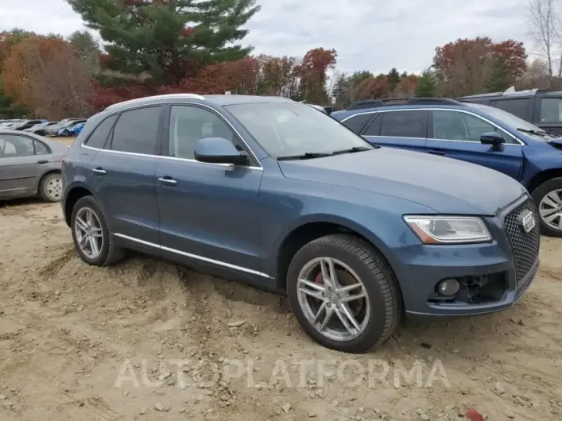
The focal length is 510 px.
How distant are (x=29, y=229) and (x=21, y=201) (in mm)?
3105

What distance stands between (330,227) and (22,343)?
2.34 metres

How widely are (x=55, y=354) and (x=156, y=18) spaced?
1042 inches

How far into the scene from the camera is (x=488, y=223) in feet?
9.98

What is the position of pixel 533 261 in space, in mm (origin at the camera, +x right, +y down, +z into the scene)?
(1723, 350, 3476)

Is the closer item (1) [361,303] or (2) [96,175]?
(1) [361,303]

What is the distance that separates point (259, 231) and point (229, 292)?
40.7 inches

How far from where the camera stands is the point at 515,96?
329 inches

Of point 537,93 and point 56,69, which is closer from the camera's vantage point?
point 537,93

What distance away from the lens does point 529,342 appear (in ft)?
11.3

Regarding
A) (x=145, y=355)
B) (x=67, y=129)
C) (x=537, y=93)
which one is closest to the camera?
(x=145, y=355)

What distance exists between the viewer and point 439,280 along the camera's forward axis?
295cm

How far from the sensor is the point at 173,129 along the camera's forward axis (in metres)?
4.38

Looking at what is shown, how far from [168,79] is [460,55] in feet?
102

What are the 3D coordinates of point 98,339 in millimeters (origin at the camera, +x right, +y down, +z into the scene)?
(-1308, 928, 3675)

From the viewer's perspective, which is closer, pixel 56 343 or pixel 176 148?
pixel 56 343

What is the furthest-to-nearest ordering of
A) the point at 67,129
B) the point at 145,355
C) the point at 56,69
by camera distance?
the point at 56,69 → the point at 67,129 → the point at 145,355

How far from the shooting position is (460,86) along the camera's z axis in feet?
146

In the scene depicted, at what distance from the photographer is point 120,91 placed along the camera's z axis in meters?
31.7

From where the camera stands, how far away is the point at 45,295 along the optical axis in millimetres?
4582

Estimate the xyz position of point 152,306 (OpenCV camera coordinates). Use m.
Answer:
(-1.07, 0.80, 4.25)

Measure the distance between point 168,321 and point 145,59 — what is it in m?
28.2

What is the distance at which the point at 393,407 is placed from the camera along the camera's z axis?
280 cm
